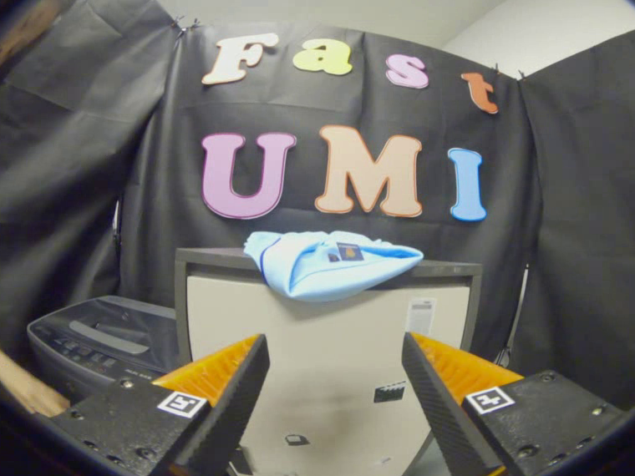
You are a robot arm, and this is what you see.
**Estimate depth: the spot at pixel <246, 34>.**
77.4 cm.

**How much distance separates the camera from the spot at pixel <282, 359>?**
I'd estimate 29.0 cm.

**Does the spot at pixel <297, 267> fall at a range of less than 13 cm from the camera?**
Nope

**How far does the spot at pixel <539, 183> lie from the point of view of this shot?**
Close to 83.0 cm.

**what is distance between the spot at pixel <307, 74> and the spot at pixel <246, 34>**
Close to 38.7 cm.

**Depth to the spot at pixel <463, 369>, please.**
It's roughly 9.3 cm from the lens.

